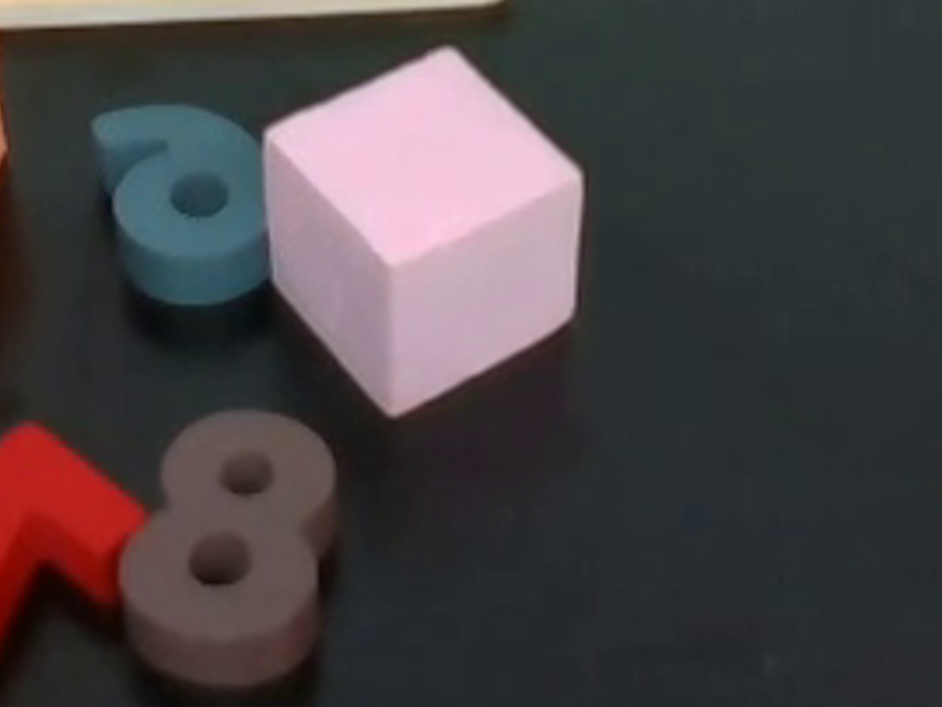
For the lilac cube, is its width over 100 millimetres?
No.
